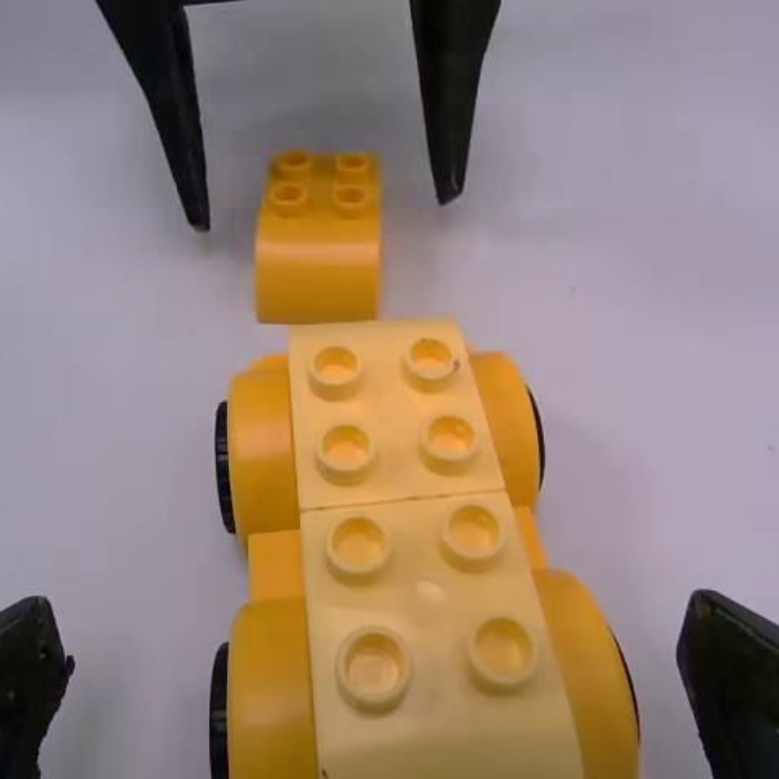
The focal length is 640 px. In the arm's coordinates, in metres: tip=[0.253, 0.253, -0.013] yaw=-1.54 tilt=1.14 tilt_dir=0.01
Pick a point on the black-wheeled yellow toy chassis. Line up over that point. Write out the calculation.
Black-wheeled yellow toy chassis: at (265, 700)
Going straight down, the gripper lands at: (371, 630)
Gap right in the image ≈ -0.014 m
Gap up in the image ≈ -0.011 m
Image right, in the arm's axes = (cos(yaw), sin(yaw)) = (cos(-1.54), sin(-1.54)) = (0.031, -1.000)
Image up, in the arm's axes = (-sin(yaw), cos(yaw)) = (1.000, 0.031)
Move = gap right × image right + gap up × image up = -0.014 × (0.031, -1.000) + (-0.011) × (1.000, 0.031) = (-0.011, 0.014) m
Goal = tip + move = (0.253, 0.253) + (-0.011, 0.014) = (0.242, 0.267) m
Distance to move = √((-0.011)² + 0.014²) = 0.018 m
Lined up before the move (within 0.02 m)? 0.018 < 0.02, so yes
